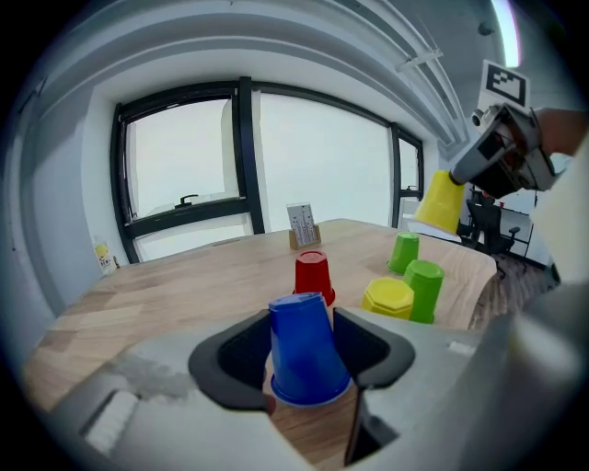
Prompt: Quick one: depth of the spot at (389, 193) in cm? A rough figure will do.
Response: 150

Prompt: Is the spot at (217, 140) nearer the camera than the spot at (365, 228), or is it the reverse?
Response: spot at (365, 228)

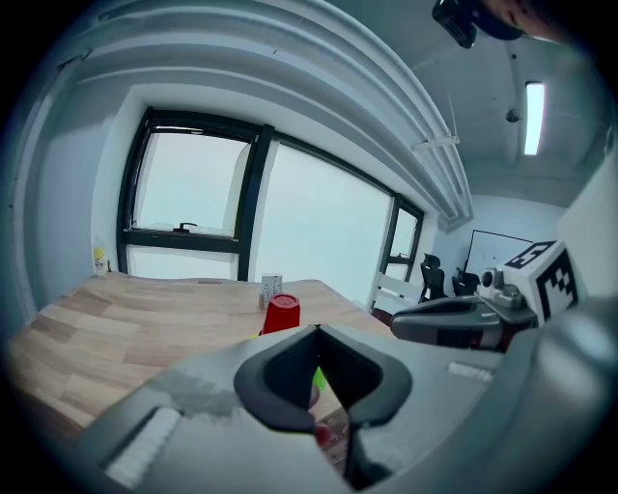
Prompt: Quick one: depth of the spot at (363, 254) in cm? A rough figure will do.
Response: 167

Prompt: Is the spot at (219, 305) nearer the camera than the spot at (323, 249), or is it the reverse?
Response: spot at (219, 305)

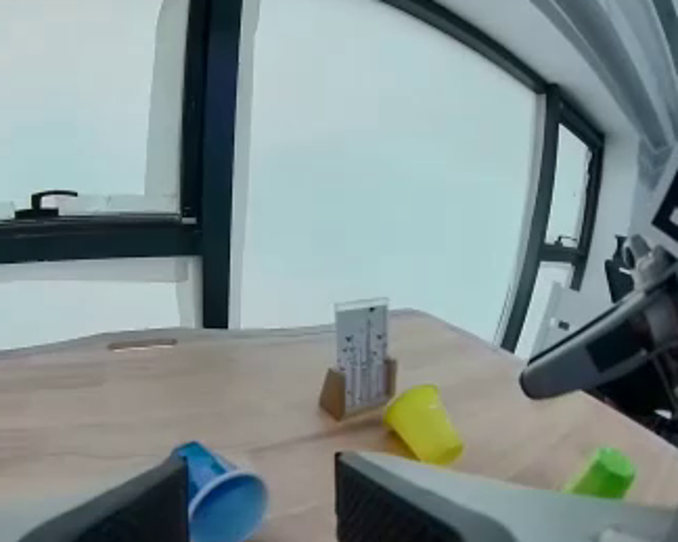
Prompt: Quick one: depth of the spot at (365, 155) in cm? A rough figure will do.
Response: 104

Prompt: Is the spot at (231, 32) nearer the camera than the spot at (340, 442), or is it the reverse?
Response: spot at (340, 442)

